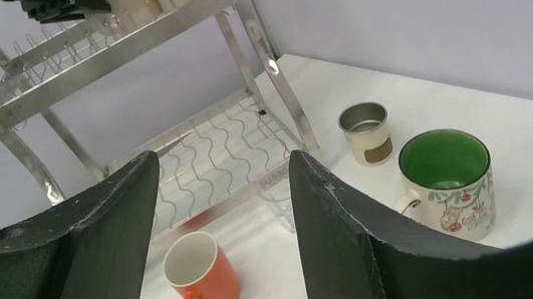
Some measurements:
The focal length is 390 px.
camera range to the mug seen at 214,292: 515 millimetres
the mug seen at 214,292 lateral side: Left
